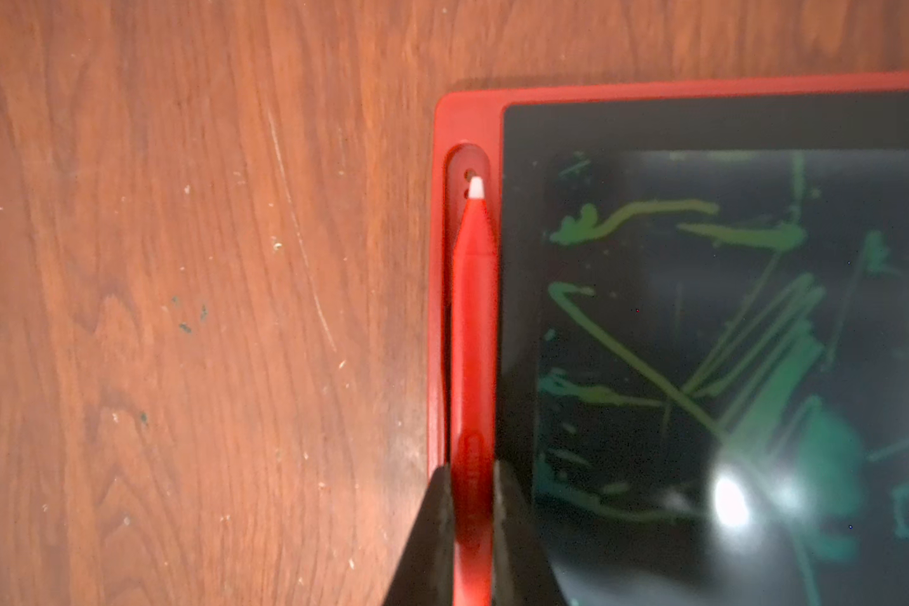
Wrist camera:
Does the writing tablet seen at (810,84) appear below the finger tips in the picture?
No.
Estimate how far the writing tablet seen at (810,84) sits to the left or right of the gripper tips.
Right: 0.057 meters.
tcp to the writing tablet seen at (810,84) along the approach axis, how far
0.016 meters.
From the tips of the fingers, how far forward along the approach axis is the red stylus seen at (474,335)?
0.008 meters.
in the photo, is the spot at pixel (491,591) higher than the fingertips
No.
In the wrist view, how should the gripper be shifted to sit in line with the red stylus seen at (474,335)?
Left: 0.002 meters, up: 0.034 meters.
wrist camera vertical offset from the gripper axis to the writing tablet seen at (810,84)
Up: 0.079 meters.
